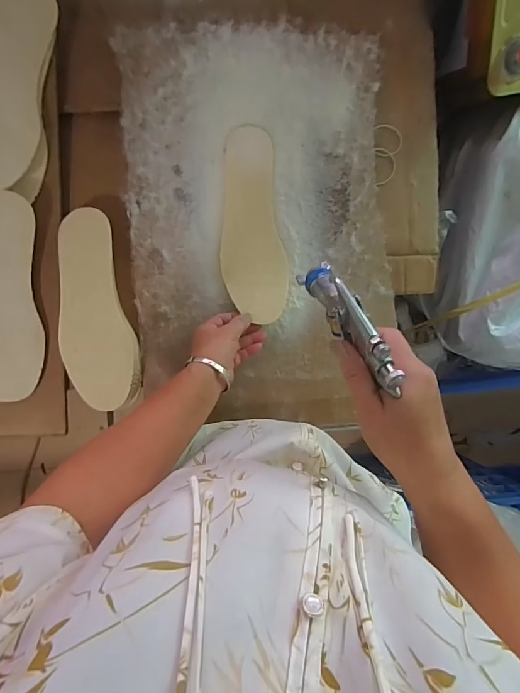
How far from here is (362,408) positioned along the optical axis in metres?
0.291

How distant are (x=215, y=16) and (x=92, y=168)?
0.264 m

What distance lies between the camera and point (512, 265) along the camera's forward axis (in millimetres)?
594

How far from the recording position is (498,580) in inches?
11.25

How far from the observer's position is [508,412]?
135.5 cm

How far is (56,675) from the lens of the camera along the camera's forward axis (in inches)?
6.31

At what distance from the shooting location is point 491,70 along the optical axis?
0.544 m

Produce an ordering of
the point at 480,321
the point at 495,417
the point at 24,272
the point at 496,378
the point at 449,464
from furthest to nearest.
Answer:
the point at 495,417, the point at 496,378, the point at 480,321, the point at 24,272, the point at 449,464

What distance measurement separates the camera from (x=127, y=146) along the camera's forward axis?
512mm

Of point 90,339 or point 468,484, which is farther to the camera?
point 90,339

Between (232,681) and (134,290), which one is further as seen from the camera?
(134,290)

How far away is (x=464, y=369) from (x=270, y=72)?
0.795 m

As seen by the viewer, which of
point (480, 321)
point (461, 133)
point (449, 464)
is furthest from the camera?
point (461, 133)

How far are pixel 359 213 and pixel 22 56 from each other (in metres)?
0.476

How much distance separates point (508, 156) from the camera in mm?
566

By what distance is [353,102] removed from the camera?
0.531 m

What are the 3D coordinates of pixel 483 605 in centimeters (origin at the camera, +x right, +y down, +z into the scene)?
(16.5, 19.2, 28.0)

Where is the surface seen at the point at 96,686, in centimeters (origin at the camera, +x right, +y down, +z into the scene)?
(-7.1, 14.7, 16.3)

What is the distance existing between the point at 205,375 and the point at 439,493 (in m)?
0.259

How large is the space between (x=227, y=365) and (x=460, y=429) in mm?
1233

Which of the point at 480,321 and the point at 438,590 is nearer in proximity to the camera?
the point at 438,590

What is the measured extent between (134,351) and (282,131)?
370 millimetres

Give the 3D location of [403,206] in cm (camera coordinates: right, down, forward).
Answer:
(21.6, -21.1, 56.6)
